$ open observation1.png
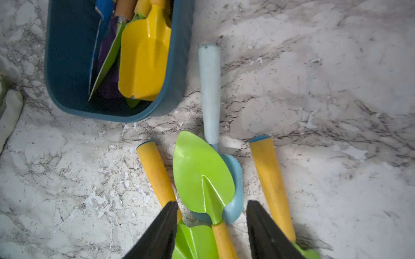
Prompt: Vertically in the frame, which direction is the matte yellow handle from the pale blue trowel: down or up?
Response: Down

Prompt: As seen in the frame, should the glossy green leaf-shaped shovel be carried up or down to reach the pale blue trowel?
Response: Up

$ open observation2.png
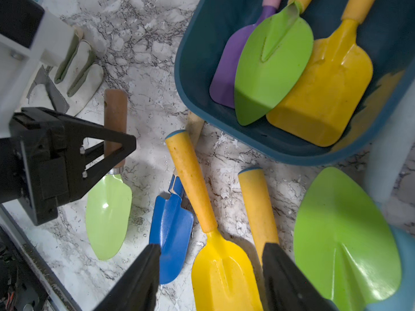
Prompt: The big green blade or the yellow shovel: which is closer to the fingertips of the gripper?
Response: The big green blade

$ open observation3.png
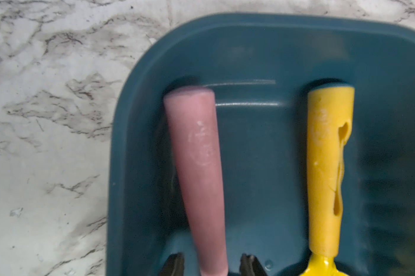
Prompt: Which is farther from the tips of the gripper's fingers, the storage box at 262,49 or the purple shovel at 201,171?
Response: The storage box

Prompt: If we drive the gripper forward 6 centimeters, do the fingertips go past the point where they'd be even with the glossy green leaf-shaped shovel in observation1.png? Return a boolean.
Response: False

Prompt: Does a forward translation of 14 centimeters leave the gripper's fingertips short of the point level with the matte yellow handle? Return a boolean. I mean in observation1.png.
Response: False

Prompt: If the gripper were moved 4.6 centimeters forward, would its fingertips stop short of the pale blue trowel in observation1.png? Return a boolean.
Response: True

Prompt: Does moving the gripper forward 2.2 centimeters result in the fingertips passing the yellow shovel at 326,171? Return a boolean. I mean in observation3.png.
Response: False

